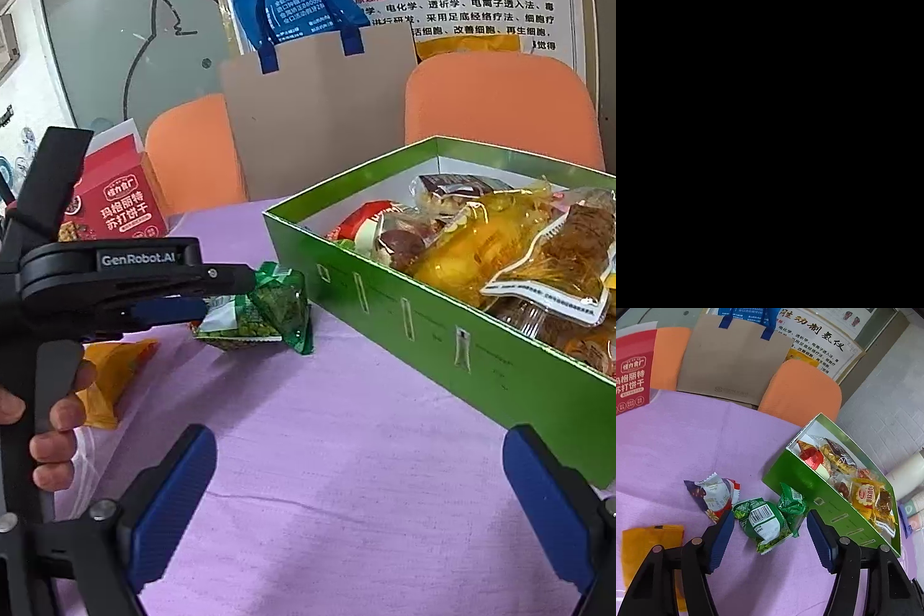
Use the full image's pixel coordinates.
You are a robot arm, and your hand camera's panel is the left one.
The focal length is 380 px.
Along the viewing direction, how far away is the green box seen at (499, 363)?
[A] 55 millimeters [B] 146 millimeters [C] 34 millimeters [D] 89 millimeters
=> [B] 146 millimeters
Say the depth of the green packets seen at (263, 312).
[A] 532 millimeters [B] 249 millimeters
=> [B] 249 millimeters
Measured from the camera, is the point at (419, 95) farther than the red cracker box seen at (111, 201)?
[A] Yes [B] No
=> [A] Yes
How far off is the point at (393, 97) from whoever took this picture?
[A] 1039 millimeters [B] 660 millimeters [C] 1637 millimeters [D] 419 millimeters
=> [B] 660 millimeters
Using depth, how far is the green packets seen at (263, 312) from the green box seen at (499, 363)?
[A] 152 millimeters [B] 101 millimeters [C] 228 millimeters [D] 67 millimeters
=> [A] 152 millimeters
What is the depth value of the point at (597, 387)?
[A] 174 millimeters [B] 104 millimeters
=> [B] 104 millimeters
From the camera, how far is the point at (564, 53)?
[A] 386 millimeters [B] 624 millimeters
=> [B] 624 millimeters
